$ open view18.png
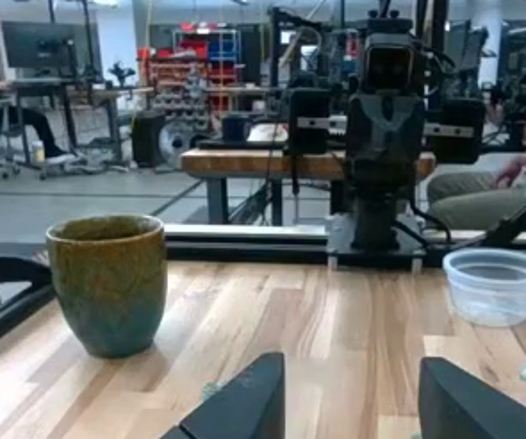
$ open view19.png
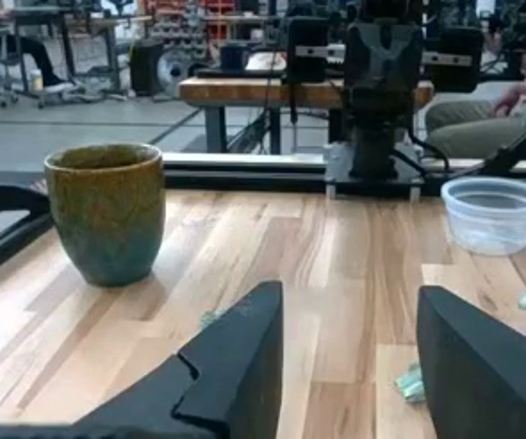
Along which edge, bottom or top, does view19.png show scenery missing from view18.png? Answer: bottom
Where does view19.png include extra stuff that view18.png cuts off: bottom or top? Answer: bottom
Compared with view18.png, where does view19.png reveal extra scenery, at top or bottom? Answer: bottom
